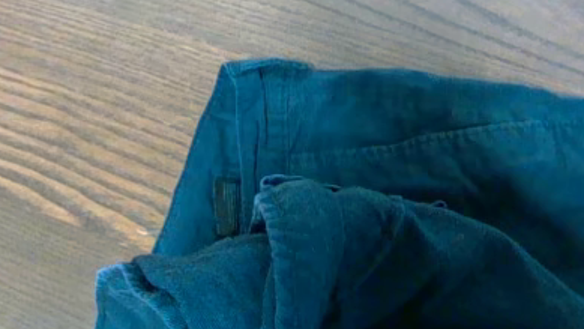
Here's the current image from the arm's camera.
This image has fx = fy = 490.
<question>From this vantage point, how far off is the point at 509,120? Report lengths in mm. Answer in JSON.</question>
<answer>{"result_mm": 288}</answer>
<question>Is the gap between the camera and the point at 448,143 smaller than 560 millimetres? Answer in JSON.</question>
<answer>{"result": true}</answer>
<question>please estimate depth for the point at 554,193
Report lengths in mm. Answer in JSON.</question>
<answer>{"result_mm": 269}</answer>
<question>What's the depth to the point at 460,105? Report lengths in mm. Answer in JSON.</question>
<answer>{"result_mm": 294}</answer>
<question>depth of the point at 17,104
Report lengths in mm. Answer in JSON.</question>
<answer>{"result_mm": 309}</answer>
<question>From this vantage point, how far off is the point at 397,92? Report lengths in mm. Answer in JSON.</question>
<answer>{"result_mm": 296}</answer>
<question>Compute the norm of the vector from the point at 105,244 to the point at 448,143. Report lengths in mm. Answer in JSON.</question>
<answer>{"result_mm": 202}</answer>
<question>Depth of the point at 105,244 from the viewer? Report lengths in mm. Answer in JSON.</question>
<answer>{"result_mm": 272}</answer>
